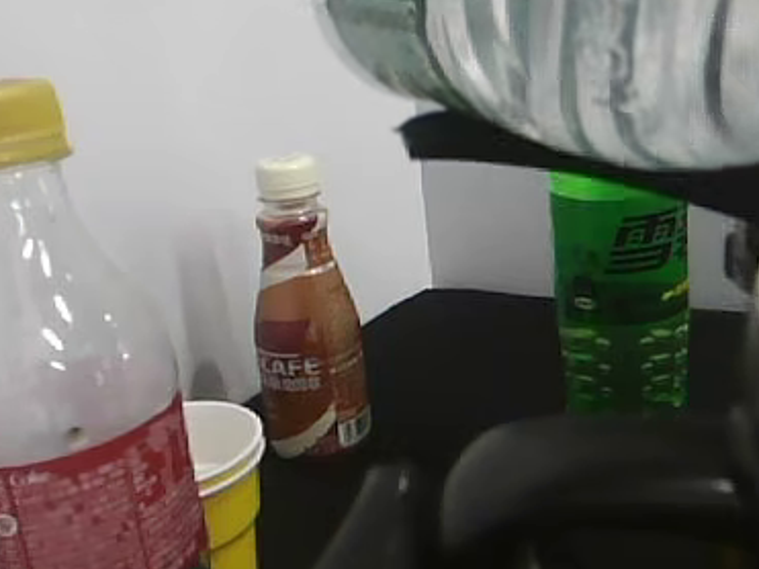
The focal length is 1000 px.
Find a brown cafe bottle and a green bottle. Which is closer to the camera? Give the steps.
Brown cafe bottle: at (309, 320), depth ≈ 51.1 cm
Green bottle: at (616, 289), depth ≈ 45.6 cm
Compare the depths: 45.6 < 51.1
Closer to the camera: green bottle
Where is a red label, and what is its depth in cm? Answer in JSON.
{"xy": [91, 535], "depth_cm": 23.6}
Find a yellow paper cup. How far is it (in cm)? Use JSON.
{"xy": [226, 524], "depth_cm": 37.4}
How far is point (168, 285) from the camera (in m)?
0.568
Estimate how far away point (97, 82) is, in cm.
51.4
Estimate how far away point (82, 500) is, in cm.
23.3
